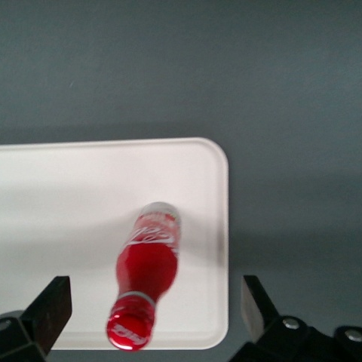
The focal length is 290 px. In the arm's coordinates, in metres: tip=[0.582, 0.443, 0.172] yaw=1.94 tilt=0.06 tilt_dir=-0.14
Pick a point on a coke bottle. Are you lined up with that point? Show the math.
Coke bottle: pixel (145, 286)
Going straight down, the gripper lands at: (168, 200)
Gap right in the image ≈ -0.007 m
Gap up in the image ≈ -0.013 m
Image right, in the arm's axes = (cos(yaw), sin(yaw)) = (cos(1.94), sin(1.94)) = (-0.361, 0.933)
Image up, in the arm's axes = (-sin(yaw), cos(yaw)) = (-0.933, -0.361)
Move = gap right · image right + gap up · image up = -0.007 · (-0.361, 0.933) + (-0.013) · (-0.933, -0.361) = (0.015, -0.002) m
New position = tip + move = (0.582, 0.443) + (0.015, -0.002) = (0.597, 0.441) m
Distance to move = √(0.015² + (-0.002)²) = 0.015 m
Lined up (within 0.02 m)? 0.015 < 0.02, so yes
